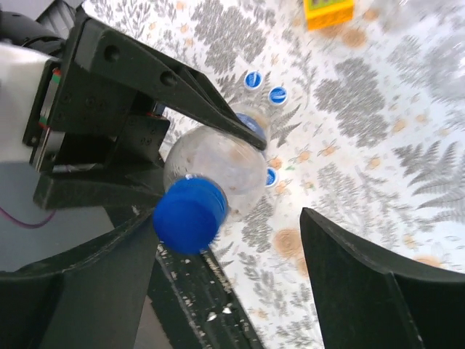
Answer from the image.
**Which sideways nudge to the blue-and-white bottle cap @ [278, 94] is the risky one with the blue cap @ [189, 214] nearby, left or right from the camera's view?
A: right
B: left**
B

**If a sideways scanning beam hits the blue-and-white bottle cap @ [278, 94] after the blue cap @ [189, 214], is it travelling toward the left or right?
A: right
B: left**
A

